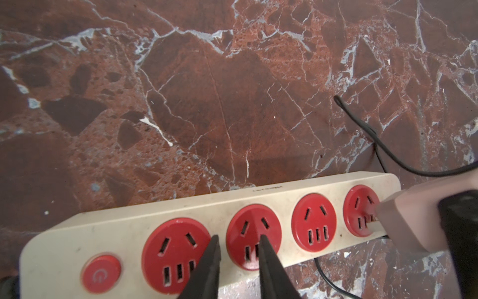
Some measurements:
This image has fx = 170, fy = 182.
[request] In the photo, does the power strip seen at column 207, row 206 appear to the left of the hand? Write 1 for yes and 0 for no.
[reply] 1
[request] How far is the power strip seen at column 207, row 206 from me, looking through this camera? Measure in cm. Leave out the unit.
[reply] 9.7
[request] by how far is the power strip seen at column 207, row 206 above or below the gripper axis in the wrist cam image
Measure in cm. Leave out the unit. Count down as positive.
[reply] -1.6
